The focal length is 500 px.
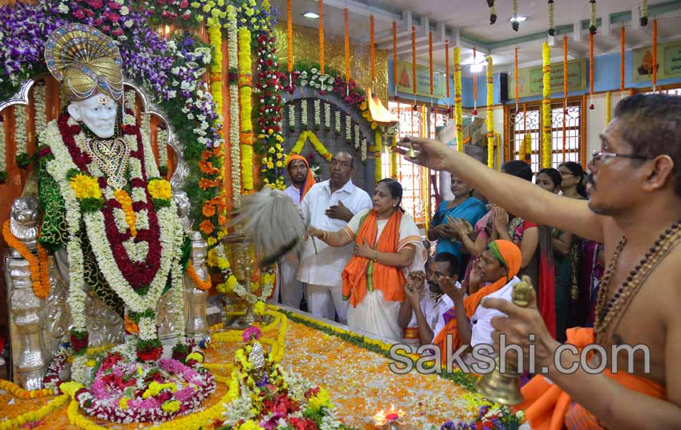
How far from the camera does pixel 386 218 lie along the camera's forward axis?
13.8 ft

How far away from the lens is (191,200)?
4508 millimetres

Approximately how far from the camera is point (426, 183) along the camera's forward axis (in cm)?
1146

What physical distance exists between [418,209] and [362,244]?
300 inches

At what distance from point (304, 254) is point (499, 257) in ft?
8.07

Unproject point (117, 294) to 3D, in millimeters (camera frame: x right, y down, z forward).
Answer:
(-1539, 546, 3449)

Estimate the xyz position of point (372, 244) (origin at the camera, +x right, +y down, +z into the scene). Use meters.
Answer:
(0.26, 0.24, 4.11)

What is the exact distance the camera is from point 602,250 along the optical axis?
3.72 metres

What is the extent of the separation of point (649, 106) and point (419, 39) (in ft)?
30.2

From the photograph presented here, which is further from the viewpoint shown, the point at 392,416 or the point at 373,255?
the point at 373,255

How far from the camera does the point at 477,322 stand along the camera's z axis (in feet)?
9.35

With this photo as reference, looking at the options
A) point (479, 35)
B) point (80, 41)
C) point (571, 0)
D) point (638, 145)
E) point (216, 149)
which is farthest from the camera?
point (479, 35)

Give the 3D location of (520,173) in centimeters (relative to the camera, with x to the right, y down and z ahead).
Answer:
(147, -34, 409)

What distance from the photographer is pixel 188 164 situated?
4.47 m

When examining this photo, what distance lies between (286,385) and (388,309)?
1.55 metres

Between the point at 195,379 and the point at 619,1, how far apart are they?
8959mm

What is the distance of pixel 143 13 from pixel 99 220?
6.24ft

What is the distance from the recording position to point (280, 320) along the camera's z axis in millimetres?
4594

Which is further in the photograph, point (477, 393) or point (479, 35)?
point (479, 35)

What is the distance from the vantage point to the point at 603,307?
1229 mm

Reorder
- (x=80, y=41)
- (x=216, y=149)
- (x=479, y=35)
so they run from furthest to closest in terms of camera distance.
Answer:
(x=479, y=35) > (x=216, y=149) > (x=80, y=41)

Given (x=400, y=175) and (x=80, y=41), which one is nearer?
(x=80, y=41)

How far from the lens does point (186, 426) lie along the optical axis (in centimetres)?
283
